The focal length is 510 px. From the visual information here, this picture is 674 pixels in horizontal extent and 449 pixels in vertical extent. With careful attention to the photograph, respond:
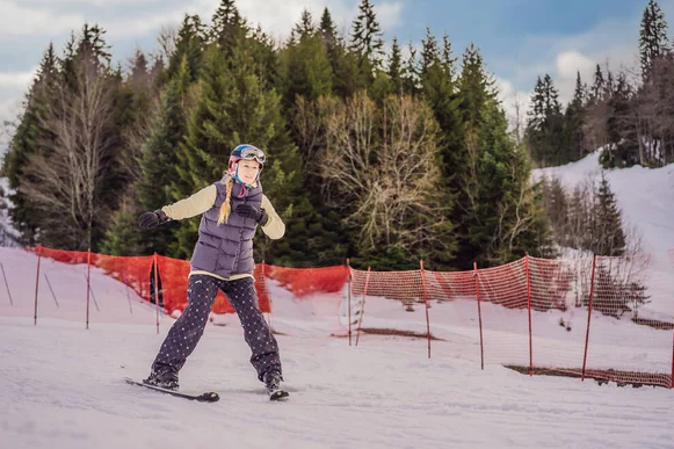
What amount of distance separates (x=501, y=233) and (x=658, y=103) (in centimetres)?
4030

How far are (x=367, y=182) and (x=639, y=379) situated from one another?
16191 millimetres

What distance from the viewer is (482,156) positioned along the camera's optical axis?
26253mm

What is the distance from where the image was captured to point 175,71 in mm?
36314

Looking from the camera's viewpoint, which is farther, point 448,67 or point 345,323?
point 448,67

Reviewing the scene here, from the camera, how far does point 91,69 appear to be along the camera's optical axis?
106 feet

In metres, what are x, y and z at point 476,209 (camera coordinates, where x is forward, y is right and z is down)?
(25.02, 6.80, -0.74)

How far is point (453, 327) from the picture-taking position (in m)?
16.0

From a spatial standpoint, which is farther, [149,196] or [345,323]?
[149,196]

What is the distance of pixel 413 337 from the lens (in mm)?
14470

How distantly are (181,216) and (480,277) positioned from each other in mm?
15507

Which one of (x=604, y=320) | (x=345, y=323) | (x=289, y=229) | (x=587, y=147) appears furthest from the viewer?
(x=587, y=147)

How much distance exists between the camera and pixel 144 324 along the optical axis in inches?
426

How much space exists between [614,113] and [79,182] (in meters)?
59.4

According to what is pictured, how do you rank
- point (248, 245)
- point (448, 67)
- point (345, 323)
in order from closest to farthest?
point (248, 245), point (345, 323), point (448, 67)

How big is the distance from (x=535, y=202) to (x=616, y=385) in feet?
65.9

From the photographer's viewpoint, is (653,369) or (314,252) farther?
(314,252)

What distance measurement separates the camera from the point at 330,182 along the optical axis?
80.6 feet

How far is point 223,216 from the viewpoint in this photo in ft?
13.9

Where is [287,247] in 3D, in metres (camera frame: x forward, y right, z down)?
(22.25, -2.16, 1.01)

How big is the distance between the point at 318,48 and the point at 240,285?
96.7 feet

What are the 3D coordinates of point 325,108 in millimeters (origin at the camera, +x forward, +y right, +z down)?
(26634, -601, -6026)

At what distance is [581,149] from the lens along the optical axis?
236 feet
